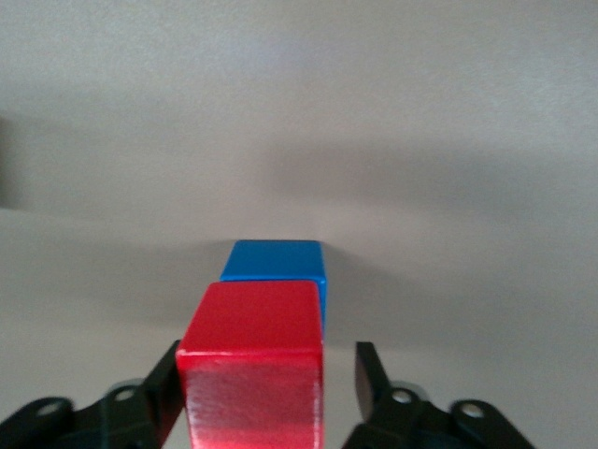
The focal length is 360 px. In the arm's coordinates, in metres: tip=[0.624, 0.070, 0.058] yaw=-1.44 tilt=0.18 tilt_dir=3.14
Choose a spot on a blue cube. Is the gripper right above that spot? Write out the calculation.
Blue cube: at (275, 262)
Going straight down, the gripper lands at: (277, 357)
Gap right in the picture: about -0.002 m
Gap up in the picture: about 0.036 m
Picture right, in the arm's axes = (cos(yaw), sin(yaw)) = (cos(-1.44), sin(-1.44)) = (0.130, -0.991)
Picture up, in the arm's axes = (-sin(yaw), cos(yaw)) = (0.991, 0.130)
Move = gap right * picture right + gap up * picture up = -0.002 * (0.130, -0.991) + 0.036 * (0.991, 0.130) = (0.035, 0.007) m
Target = tip + move = (0.624, 0.070) + (0.035, 0.007) = (0.659, 0.077) m
Distance to move = sqrt(0.035^2 + 0.007^2) = 0.036 m
Lined up (within 0.02 m)? 0.036 >= 0.02, so no
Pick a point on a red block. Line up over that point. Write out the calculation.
Red block: at (252, 360)
Going straight down, the gripper lands at: (277, 357)
Gap right in the picture: about -0.004 m
Gap up in the picture: about 0.029 m
Picture right, in the arm's axes = (cos(yaw), sin(yaw)) = (cos(-1.44), sin(-1.44)) = (0.130, -0.991)
Picture up, in the arm's axes = (-sin(yaw), cos(yaw)) = (0.991, 0.130)
Move = gap right * picture right + gap up * picture up = -0.004 * (0.130, -0.991) + 0.029 * (0.991, 0.130) = (0.028, 0.008) m
Target = tip + move = (0.624, 0.070) + (0.028, 0.008) = (0.652, 0.078) m
Distance to move = sqrt(0.028^2 + 0.008^2) = 0.029 m
Lined up before moving (within 0.02 m)? 0.029 >= 0.02, so no
